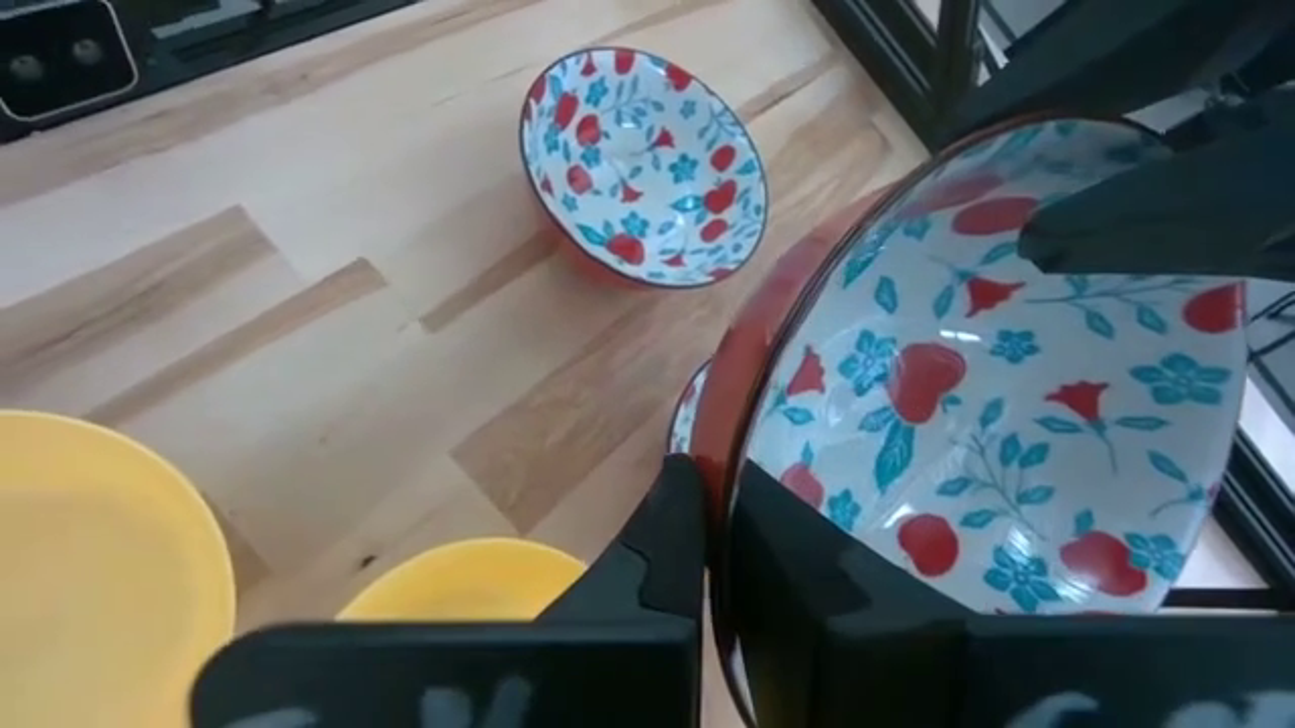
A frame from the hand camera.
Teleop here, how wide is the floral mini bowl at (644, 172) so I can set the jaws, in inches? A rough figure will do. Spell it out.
four inches
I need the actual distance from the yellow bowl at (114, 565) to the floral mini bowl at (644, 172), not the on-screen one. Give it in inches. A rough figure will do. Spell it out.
eleven inches
